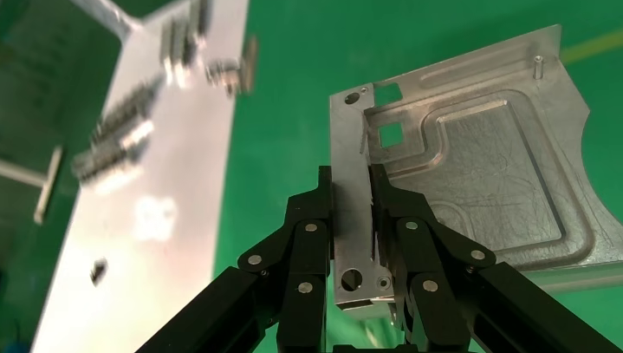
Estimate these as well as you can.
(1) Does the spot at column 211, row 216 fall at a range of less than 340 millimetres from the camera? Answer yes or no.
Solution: no
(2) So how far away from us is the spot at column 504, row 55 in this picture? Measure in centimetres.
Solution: 18.9 centimetres
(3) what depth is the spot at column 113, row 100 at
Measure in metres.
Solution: 0.782 metres
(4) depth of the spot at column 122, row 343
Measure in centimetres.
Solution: 50.1 centimetres
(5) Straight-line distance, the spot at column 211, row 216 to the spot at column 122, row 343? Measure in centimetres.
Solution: 20.1 centimetres
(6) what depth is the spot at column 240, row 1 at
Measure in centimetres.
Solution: 67.9 centimetres
